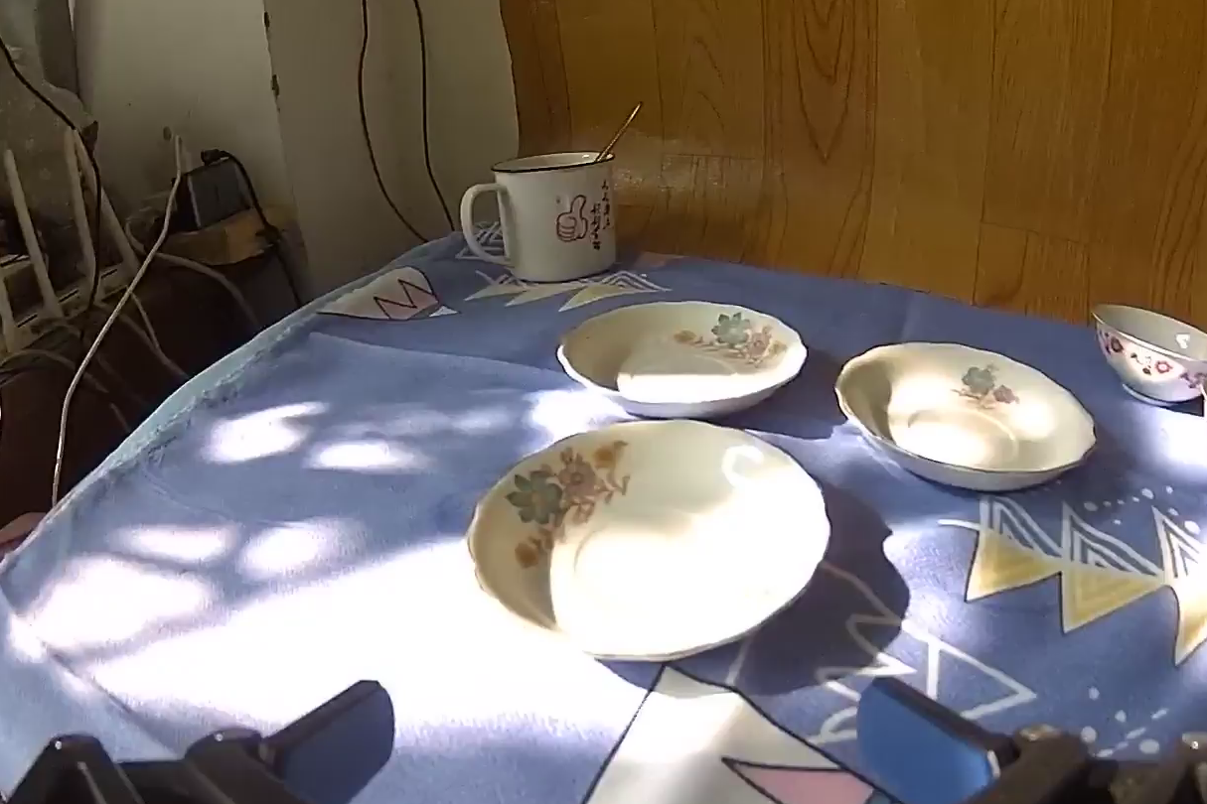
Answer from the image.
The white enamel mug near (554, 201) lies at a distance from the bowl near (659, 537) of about 31.8 cm.
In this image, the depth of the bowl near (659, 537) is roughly 26.3 cm.
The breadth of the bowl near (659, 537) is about 11.5 cm.
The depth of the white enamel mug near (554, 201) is 48.0 cm.
